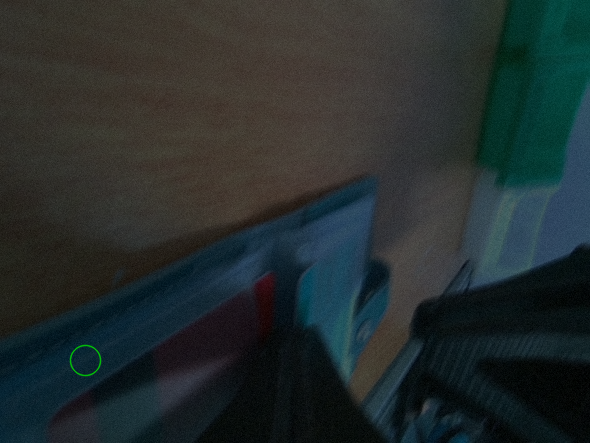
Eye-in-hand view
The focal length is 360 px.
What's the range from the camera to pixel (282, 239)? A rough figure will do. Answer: around 4 inches
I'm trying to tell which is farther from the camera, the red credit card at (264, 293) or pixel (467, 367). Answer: pixel (467, 367)
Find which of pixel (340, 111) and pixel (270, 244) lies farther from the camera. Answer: pixel (340, 111)
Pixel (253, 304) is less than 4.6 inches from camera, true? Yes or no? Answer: yes
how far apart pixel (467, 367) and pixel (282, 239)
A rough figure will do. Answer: around 3 inches
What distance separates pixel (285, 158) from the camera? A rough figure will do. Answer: around 4 inches
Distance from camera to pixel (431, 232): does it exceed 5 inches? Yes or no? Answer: yes
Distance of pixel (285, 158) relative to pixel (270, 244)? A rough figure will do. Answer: around 1 inch
